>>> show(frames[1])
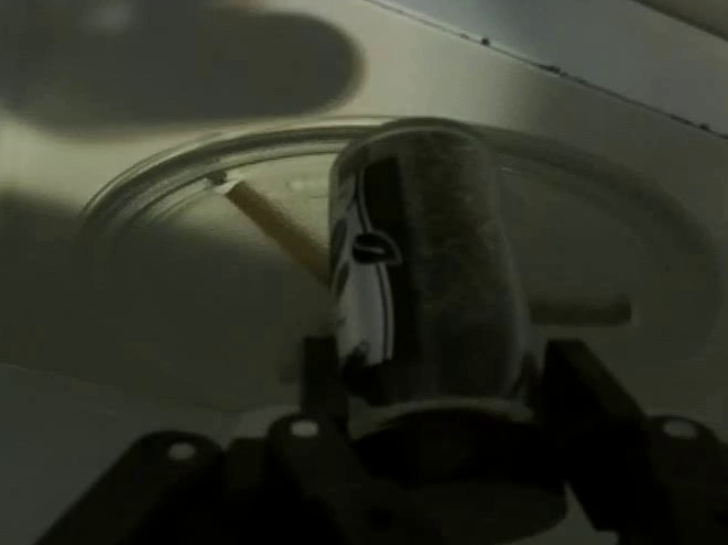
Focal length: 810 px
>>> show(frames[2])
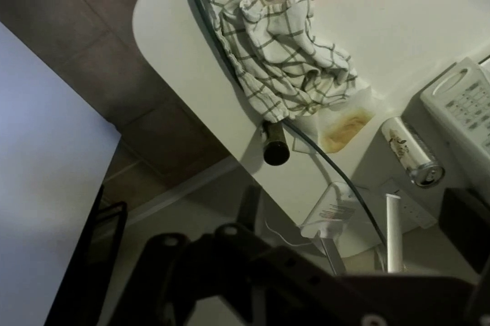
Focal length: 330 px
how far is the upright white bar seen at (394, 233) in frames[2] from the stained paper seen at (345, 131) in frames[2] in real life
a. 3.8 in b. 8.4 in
b. 8.4 in
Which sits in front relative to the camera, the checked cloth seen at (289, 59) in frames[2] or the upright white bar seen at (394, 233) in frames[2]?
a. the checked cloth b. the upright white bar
a. the checked cloth
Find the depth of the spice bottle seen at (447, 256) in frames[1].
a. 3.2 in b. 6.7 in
b. 6.7 in
